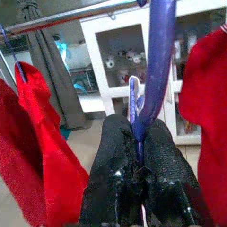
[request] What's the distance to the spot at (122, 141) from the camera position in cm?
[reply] 7cm
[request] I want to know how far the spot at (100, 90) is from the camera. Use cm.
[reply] 105cm
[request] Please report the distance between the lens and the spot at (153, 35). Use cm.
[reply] 5cm
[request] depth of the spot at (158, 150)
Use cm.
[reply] 7cm
